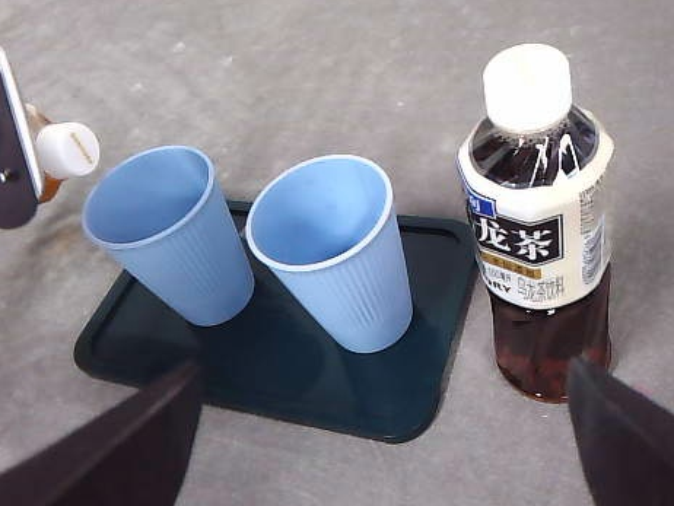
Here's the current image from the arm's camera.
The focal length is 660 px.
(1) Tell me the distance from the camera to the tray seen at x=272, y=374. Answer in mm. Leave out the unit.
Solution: 421
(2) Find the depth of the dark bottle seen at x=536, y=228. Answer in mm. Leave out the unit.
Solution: 248
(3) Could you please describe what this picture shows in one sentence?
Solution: Two blue cups stand on a dark tray on a grey surface, with a labelled bottle of dark drink to the right, part of another white-capped item at the left edge, and dark gripper fingers at the bottom.
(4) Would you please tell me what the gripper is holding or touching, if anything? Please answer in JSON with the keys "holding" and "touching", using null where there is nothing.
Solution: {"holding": null, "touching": null}
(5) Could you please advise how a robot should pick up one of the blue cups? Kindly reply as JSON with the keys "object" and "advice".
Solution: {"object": "blue cup", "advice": "Grip it gently around the outer sides, avoid squeezing hard enough to deform it, and lift it upright without knocking the cup beside it."}
